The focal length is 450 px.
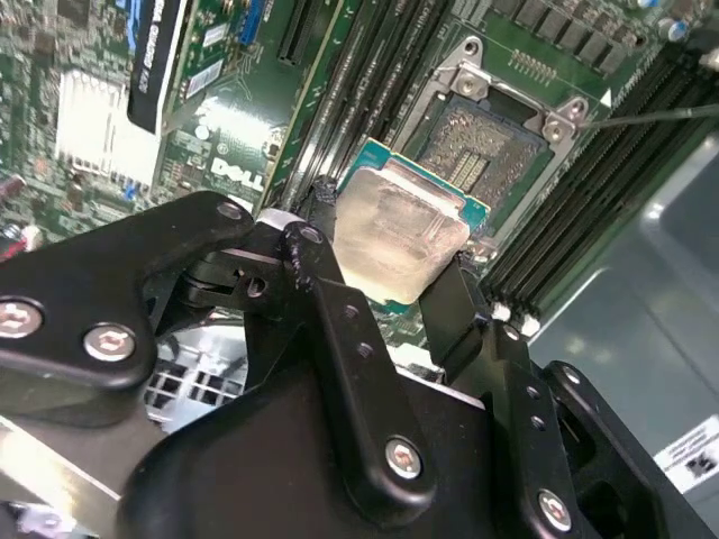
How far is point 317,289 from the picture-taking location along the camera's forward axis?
0.293ft

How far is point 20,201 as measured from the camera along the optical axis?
0.23m

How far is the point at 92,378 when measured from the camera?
5.5cm

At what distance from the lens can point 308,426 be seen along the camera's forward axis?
0.221 feet

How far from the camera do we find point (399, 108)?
19.7cm

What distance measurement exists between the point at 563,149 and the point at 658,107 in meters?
0.04

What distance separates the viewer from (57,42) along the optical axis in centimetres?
18.7

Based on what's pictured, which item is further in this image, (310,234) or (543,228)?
(543,228)

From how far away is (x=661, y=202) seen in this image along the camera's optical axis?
0.716 feet

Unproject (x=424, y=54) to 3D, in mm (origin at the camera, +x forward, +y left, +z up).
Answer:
(186, -28, 89)

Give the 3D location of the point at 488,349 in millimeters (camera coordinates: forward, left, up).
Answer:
(112, -33, -21)

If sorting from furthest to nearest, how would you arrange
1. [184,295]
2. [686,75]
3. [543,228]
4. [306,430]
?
[543,228] > [686,75] > [184,295] > [306,430]

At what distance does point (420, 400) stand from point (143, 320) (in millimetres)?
51

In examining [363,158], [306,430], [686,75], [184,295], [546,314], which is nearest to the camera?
[306,430]

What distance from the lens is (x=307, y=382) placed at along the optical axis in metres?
0.07

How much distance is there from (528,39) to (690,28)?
62 mm

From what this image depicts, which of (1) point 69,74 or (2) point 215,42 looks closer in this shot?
(2) point 215,42

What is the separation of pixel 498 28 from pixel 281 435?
0.18m

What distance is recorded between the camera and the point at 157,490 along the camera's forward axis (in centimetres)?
5.1

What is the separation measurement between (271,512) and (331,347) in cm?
2.8

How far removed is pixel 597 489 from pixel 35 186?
26.7 cm

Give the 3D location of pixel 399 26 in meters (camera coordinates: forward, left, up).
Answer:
(0.178, -0.017, 0.097)
